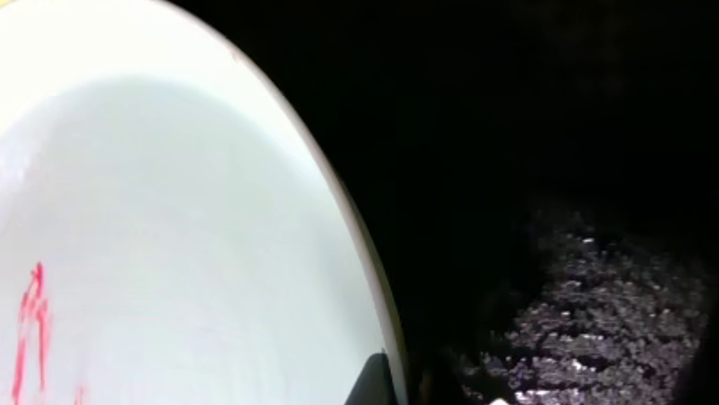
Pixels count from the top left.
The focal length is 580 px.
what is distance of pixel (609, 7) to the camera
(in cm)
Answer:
12 centimeters.
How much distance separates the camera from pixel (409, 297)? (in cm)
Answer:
15 centimeters.
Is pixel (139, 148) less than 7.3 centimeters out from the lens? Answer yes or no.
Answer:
No.
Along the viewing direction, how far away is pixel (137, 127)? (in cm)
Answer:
14 centimeters.
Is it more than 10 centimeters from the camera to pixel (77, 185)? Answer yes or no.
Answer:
Yes.
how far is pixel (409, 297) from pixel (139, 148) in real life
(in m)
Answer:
0.08 meters.
